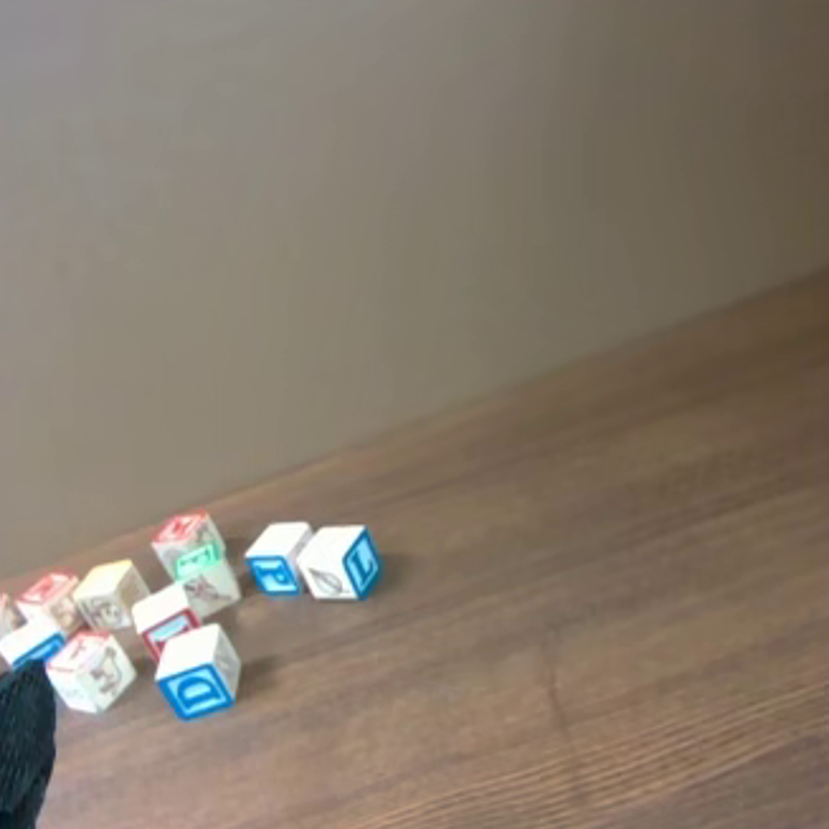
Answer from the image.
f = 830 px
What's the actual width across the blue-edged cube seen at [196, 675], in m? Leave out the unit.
0.039
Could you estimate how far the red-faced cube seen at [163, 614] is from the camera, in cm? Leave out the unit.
45.1
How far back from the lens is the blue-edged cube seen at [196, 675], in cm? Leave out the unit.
40.2
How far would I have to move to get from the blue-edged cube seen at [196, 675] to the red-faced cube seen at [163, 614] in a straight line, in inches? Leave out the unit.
2.4
